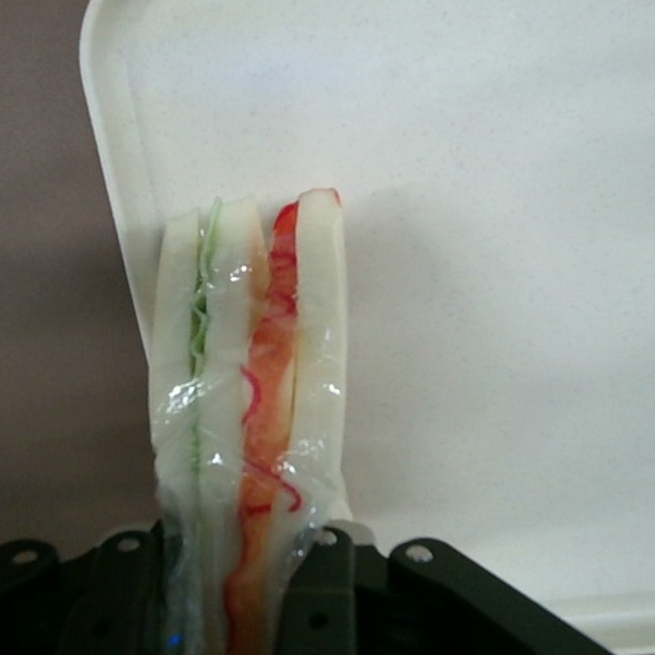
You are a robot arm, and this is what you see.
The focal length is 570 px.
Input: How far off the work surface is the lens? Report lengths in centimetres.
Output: 19.7 cm
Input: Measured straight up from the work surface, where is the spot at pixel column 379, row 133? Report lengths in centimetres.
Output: 0.0 cm
